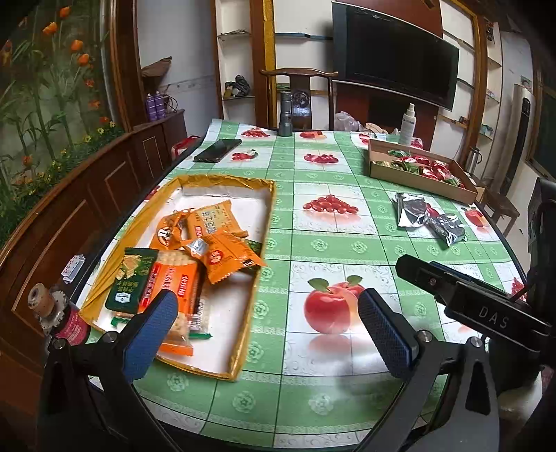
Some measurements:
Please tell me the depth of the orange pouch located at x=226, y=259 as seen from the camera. ~0.193 m.
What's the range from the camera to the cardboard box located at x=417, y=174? ~0.417 m.
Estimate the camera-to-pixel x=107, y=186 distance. ~0.959 m.
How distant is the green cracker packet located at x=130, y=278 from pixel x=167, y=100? ~1.763 m.
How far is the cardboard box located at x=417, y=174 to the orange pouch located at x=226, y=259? ~0.487 m.
